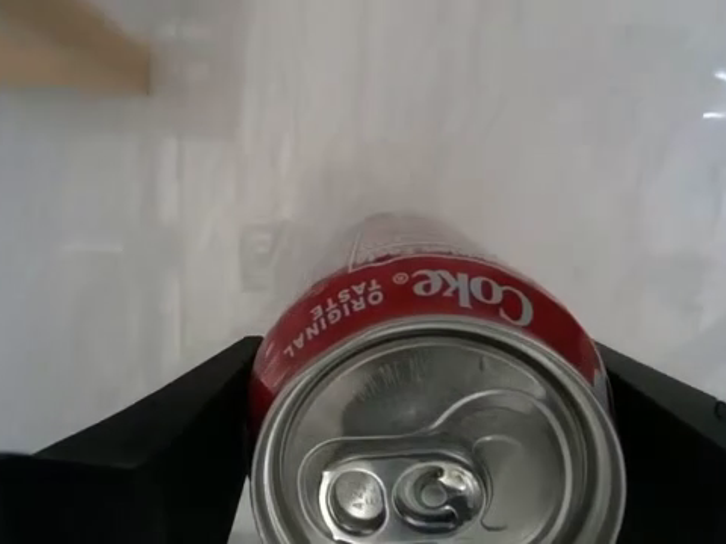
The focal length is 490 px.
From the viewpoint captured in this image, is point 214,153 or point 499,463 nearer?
point 499,463

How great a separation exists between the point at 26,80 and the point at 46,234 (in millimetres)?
62

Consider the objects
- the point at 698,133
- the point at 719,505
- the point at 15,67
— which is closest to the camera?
the point at 719,505

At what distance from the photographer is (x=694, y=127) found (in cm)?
21.2

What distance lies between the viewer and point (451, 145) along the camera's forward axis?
0.681ft

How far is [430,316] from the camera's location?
0.063 metres

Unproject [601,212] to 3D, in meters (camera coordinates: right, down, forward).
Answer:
(0.103, -0.026, 0.215)

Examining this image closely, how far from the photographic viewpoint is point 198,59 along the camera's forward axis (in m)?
0.197

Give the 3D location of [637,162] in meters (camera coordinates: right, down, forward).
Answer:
(0.117, -0.047, 0.213)

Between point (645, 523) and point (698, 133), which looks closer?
point (645, 523)

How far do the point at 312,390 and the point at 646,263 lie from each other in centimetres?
20.6

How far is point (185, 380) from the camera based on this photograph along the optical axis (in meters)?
0.081

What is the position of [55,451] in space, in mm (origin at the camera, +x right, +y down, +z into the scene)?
(-38, 22, 59)

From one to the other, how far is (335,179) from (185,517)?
0.522ft

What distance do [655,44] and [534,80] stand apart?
0.052 m

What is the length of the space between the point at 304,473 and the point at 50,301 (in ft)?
0.641

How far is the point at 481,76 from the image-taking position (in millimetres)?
204

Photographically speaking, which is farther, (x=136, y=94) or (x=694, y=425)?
(x=136, y=94)

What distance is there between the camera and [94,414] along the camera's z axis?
0.706 feet

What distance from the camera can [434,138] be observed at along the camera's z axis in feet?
0.678

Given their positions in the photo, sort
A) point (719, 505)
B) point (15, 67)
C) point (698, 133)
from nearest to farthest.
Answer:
point (719, 505)
point (15, 67)
point (698, 133)

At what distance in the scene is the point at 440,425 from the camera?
6.0 cm

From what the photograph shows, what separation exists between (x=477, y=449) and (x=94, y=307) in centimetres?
19.8
